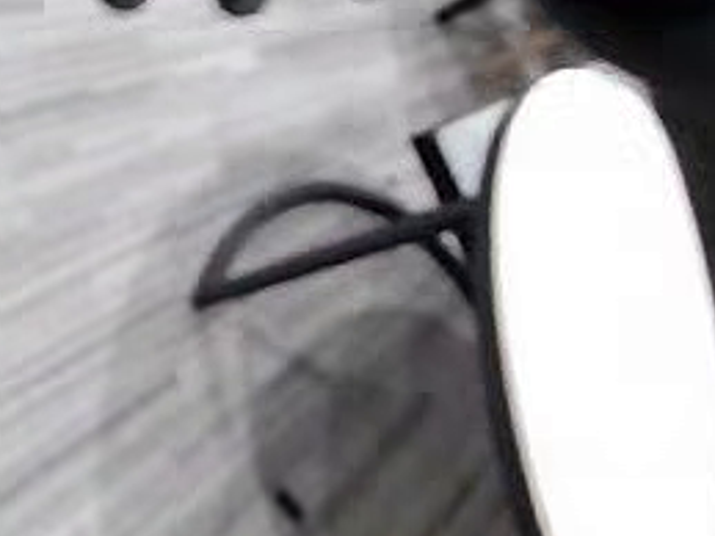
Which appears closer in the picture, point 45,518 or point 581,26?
point 581,26

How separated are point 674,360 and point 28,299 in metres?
0.52

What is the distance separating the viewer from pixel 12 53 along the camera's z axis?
0.72 meters

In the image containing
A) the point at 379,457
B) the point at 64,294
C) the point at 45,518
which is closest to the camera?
the point at 45,518

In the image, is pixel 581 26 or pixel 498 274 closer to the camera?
pixel 581 26

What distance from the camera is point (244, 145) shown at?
953 millimetres

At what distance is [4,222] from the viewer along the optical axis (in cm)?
66.0

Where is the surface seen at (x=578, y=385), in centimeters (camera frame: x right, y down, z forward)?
(13.3, 7.1, 56.8)

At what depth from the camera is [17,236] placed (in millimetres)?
670

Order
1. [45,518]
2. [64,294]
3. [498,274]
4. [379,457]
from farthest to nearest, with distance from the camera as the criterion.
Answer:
[379,457], [64,294], [45,518], [498,274]

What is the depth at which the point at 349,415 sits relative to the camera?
951mm

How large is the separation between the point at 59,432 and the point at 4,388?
0.192 feet

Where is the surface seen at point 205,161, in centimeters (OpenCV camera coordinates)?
(-16.5, -11.5, 88.9)

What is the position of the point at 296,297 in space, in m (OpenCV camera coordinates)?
(-0.070, 0.032, 0.942)

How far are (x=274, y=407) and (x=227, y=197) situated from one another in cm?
22.8

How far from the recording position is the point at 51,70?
0.75 meters

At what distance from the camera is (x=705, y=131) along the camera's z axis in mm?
95

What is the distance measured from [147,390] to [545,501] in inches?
14.92

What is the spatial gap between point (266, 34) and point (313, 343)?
0.41 metres

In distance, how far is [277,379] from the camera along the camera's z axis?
2.871 ft

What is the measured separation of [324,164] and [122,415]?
478mm

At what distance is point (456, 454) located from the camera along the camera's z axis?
1.10 m
